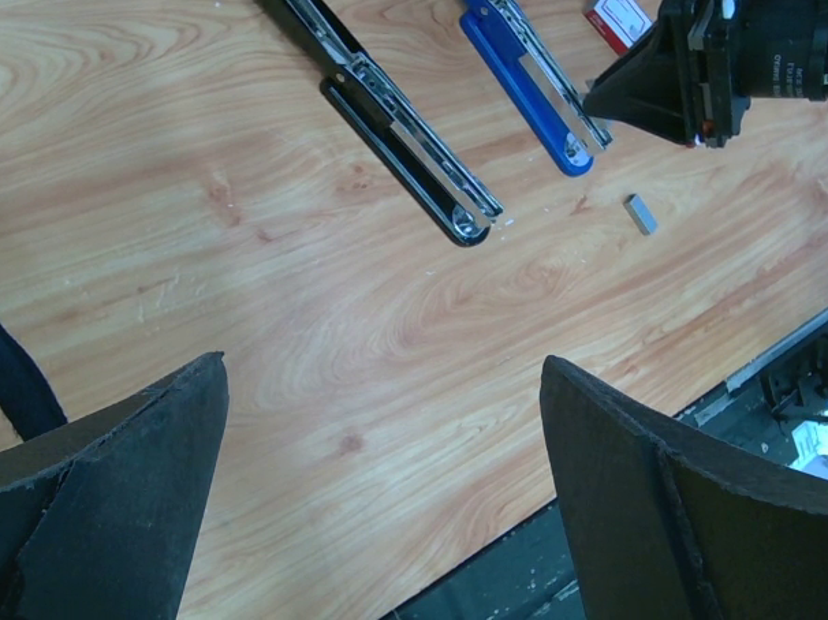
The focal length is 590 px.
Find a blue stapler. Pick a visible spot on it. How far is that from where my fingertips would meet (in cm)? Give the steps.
Where the fingertips would meet: pixel (382, 367), depth: about 14.9 cm
Blue stapler: pixel (495, 25), depth: about 41.5 cm
Ahead = object depth - fingertip depth = 41.5 - 14.9 = 26.6 cm
Right of the fingertips: about 7.7 cm
Down from the fingertips: about -21.0 cm
Straight-line distance = sqrt(ahead^2 + right^2 + down^2) = sqrt(26.6^2 + 7.7^2 + (-21.0)^2) = 34.8 cm
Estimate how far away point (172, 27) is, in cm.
33.6
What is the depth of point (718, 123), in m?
0.33
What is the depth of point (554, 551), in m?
0.45
